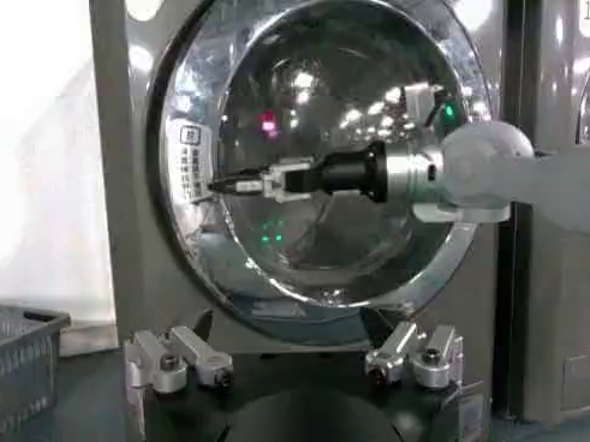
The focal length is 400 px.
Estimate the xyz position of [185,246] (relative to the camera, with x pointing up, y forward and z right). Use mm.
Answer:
(-34, 506, -142)

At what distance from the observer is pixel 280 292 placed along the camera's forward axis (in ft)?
1.841

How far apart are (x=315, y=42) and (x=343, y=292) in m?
0.374

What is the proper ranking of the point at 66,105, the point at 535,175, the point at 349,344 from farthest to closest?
the point at 66,105
the point at 349,344
the point at 535,175

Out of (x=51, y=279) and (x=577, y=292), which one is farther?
(x=51, y=279)

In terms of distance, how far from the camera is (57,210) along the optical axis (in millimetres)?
1046

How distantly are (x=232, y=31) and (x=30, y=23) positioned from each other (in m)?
0.788

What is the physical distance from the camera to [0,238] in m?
0.999

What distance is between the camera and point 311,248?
0.631 m

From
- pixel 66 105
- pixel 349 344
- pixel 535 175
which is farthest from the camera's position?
pixel 66 105

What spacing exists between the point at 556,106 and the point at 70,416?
1.118 meters

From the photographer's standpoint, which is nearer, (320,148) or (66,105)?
(320,148)

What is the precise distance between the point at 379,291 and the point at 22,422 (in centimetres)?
74.9

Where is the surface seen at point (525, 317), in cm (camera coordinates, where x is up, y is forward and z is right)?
(-17.5, 73.7, 41.6)

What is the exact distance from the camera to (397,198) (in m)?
0.440

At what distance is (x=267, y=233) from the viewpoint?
0.601 metres

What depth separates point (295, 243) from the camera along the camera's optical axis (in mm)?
621

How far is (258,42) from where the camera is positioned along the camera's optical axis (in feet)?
1.737

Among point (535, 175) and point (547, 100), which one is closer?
point (535, 175)

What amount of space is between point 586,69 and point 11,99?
125.8cm

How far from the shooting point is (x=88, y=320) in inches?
43.31

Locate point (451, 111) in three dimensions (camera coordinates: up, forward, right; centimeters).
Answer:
(17.4, 64.5, 24.7)

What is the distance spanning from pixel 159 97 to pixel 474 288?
0.603m
